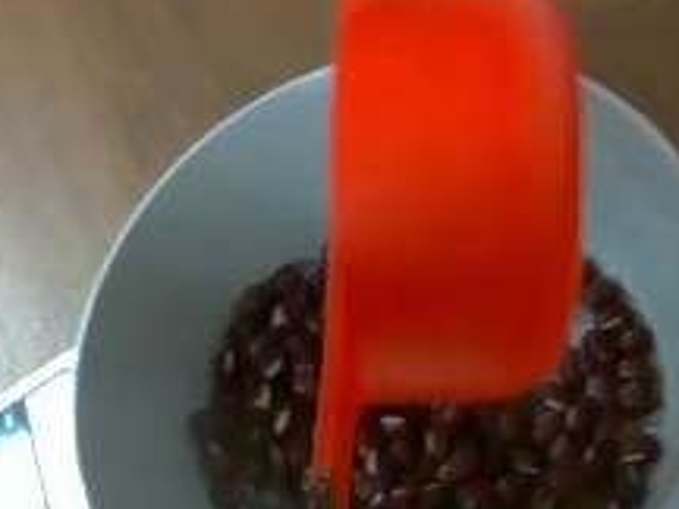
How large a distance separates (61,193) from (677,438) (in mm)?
227

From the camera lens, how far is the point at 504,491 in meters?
0.197

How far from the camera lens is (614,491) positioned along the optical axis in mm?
193

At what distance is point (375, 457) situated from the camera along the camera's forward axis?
8.07 inches

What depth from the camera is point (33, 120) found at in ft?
1.214

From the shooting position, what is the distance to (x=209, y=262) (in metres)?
0.222

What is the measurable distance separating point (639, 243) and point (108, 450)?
0.109 metres

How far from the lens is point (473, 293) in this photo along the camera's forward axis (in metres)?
0.101

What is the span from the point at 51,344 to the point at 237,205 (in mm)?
121

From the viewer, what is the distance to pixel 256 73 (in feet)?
1.129

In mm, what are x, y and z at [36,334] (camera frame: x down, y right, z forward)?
(24, -94, 320)

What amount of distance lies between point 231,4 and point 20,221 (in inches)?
4.20

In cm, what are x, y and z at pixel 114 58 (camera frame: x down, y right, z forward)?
(-7.3, -8.3, 37.2)

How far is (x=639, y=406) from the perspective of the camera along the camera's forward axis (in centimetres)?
20.0

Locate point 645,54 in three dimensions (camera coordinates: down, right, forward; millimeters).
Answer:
(-59, 90, 294)

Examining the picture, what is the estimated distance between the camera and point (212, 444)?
0.215 meters
